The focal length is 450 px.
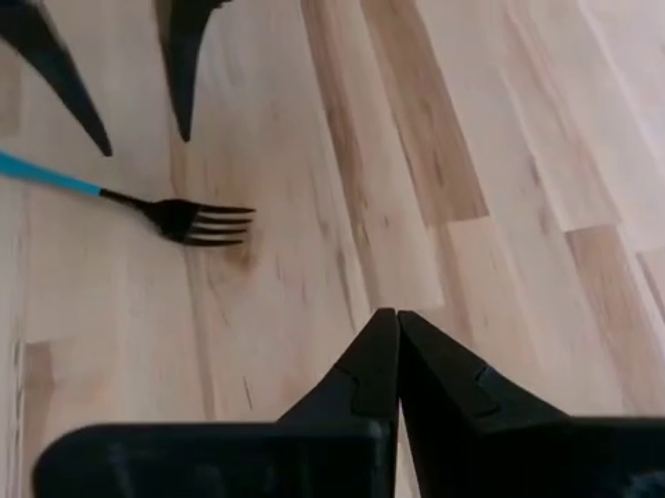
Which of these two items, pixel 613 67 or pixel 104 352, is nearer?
pixel 104 352

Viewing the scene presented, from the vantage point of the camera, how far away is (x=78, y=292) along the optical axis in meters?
0.244

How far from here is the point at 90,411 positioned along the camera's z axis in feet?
0.736

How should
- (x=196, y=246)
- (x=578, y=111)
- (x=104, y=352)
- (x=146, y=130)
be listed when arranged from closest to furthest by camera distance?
(x=104, y=352)
(x=196, y=246)
(x=146, y=130)
(x=578, y=111)

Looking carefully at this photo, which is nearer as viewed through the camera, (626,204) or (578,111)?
(626,204)

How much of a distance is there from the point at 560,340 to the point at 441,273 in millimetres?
79

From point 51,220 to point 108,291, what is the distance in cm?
5.4

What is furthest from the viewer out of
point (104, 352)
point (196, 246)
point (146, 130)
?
point (146, 130)

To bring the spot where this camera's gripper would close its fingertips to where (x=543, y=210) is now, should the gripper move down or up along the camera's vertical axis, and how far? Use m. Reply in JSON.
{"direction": "up", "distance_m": 0.043}

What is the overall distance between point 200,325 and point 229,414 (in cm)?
4.8

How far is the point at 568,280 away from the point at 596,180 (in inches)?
3.06

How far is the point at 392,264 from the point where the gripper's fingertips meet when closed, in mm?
154

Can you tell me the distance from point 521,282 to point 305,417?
236mm

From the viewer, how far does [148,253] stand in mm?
254

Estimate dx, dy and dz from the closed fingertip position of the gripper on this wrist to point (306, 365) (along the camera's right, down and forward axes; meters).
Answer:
(-0.030, 0.043, 0.130)

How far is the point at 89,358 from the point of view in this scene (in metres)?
0.233

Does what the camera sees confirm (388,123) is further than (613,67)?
No

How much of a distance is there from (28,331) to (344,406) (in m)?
0.235

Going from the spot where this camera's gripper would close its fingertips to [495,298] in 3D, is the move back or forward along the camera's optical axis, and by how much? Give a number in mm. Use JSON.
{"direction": "forward", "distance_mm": 150}

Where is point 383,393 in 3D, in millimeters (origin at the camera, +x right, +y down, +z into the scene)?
(7, 21, 65)

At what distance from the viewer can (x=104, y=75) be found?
29.1 centimetres

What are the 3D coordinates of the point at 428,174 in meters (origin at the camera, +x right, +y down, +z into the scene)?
(0.062, -0.047, 0.283)

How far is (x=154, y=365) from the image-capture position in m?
0.234

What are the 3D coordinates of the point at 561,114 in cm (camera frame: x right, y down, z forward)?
(16.3, -9.6, 30.8)

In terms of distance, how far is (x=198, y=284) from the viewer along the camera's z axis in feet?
0.819

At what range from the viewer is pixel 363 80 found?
0.305 metres

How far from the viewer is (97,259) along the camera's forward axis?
250 mm
